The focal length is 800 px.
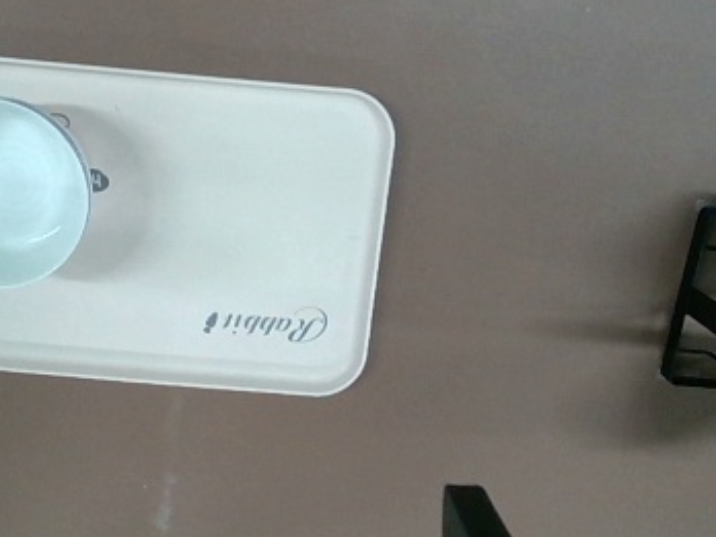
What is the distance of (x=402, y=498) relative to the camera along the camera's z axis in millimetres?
627

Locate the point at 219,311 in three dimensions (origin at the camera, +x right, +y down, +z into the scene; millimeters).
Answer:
(-99, 30, 559)

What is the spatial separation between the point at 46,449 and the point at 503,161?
0.389m

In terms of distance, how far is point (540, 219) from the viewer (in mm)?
569

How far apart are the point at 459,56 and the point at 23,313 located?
34.8 cm

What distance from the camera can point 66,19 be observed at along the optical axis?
48.5cm

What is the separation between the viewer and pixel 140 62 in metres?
0.500

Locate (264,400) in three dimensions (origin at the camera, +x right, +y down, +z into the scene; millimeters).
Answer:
(-70, 95, 587)

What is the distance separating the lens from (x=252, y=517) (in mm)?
617

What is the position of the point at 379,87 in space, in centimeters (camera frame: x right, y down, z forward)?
(1.4, -12.0, 52.6)

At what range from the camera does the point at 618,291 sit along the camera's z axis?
1.948 ft

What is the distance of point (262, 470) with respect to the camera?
60.6 centimetres

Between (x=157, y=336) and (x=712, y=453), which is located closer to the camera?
(x=157, y=336)

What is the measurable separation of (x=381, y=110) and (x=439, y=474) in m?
0.280

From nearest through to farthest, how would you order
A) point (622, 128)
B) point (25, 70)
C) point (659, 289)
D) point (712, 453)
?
point (25, 70)
point (622, 128)
point (659, 289)
point (712, 453)

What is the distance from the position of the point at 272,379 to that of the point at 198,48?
23.9 centimetres

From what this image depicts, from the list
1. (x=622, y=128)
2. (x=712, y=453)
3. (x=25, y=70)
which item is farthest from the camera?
(x=712, y=453)

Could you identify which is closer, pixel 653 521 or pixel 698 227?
pixel 698 227

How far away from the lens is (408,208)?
1.820 ft

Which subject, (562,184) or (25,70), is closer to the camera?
(25,70)

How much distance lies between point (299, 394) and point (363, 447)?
0.066 meters

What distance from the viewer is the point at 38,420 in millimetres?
571

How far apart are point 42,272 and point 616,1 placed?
16.03 inches
